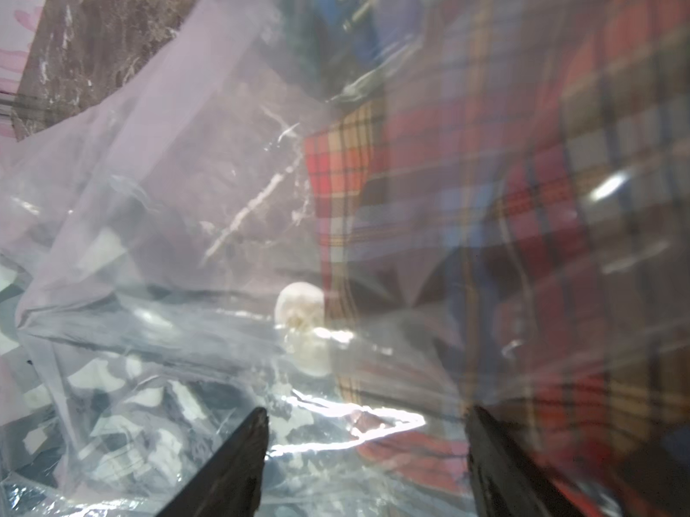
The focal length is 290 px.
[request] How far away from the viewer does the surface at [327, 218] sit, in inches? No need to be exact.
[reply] 5 in
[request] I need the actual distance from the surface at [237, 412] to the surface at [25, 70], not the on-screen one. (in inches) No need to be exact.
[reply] 22 in
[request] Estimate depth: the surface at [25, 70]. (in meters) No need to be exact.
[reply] 0.43 m
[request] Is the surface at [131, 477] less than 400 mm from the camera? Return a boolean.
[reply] True
